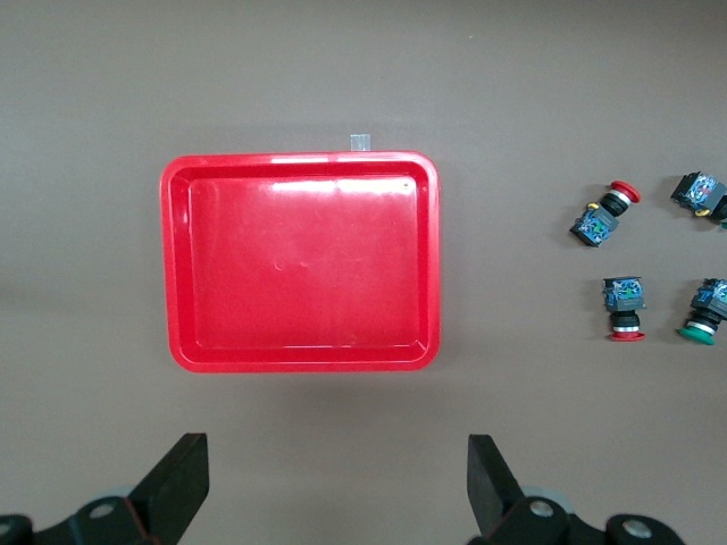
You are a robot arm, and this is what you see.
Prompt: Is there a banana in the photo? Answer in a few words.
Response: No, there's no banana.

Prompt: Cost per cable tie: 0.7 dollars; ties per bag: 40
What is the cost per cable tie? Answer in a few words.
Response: 0.7 dollars

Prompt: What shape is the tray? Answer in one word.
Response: Rectangular

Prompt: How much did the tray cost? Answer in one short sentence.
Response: I can't tell its cost from the photo.

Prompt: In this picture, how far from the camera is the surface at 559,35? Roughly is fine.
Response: 52 centimetres

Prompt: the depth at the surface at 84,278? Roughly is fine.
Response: 56 centimetres

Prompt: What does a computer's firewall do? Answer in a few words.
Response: Filters network traffic

